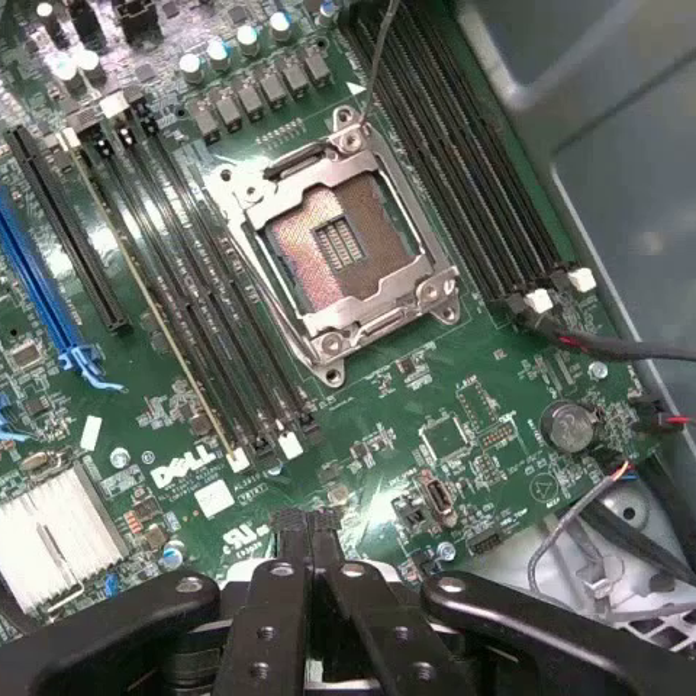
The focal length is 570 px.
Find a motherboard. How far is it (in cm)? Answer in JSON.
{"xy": [79, 355], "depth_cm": 21.8}
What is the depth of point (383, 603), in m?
0.097
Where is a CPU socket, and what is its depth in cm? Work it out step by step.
Pixel: (332, 235)
Endpoints: (288, 154), (386, 334)
Apparent span = sqrt((386 - 288)**2 + (334 - 154)**2) = 205 px
Physical span ~ 8.4 cm
Depth = focal length * physical span / apparent span = 570 * 8.4 / 205 = 23.4 cm
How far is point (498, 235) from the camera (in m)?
0.242
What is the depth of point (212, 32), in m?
0.238
